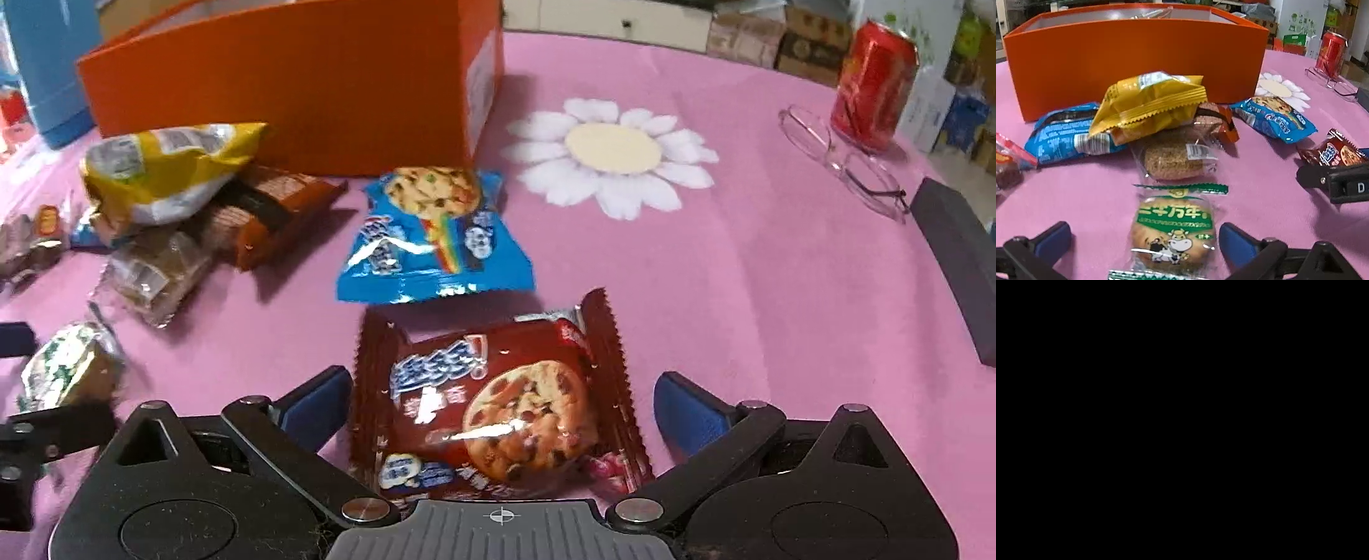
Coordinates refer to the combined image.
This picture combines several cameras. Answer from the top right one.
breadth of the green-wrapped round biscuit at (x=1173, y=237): 52 mm
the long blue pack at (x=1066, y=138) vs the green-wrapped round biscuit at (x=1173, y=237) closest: the green-wrapped round biscuit
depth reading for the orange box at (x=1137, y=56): 224 mm
